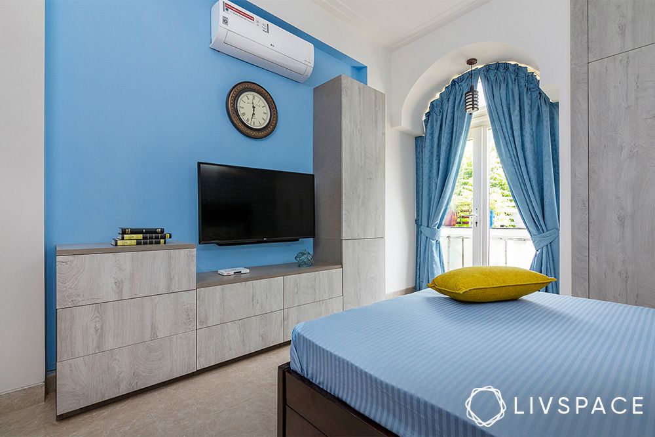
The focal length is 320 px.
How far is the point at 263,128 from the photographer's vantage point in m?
2.98

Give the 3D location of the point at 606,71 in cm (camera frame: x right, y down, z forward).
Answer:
(203, -106, 234)

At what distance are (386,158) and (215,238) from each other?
2387mm

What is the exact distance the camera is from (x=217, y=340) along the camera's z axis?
222 centimetres

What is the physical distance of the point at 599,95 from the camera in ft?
7.79

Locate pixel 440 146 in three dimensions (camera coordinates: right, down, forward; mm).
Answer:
(1429, -911, 4078)

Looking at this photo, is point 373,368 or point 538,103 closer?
point 373,368

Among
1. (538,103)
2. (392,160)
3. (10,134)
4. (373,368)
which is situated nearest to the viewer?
(373,368)

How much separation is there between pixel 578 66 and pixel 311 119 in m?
2.31

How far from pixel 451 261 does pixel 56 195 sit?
406 centimetres

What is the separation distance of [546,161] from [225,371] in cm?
340

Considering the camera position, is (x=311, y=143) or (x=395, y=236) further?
(x=395, y=236)

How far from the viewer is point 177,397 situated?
6.19 feet

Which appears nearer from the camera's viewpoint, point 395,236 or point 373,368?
point 373,368

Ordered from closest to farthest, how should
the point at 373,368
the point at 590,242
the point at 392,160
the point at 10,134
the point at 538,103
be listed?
the point at 373,368 < the point at 10,134 < the point at 590,242 < the point at 538,103 < the point at 392,160

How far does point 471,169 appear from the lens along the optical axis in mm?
3984

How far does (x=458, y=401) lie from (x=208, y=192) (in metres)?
2.13

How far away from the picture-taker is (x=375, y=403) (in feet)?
3.04

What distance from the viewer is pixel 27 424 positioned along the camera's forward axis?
5.41 feet

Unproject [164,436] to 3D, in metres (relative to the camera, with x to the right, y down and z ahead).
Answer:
(-0.78, 1.04, 1.54)

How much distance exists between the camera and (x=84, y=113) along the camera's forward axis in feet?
6.84

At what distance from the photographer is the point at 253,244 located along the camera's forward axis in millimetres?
2932

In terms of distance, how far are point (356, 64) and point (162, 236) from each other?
292 cm
